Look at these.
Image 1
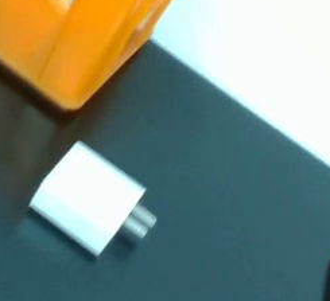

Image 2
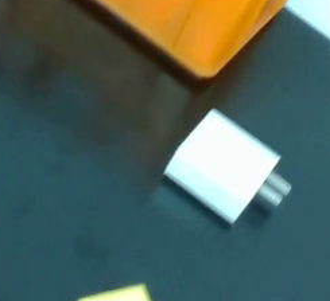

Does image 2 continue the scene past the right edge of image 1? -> no
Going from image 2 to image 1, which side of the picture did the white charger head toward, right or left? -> left
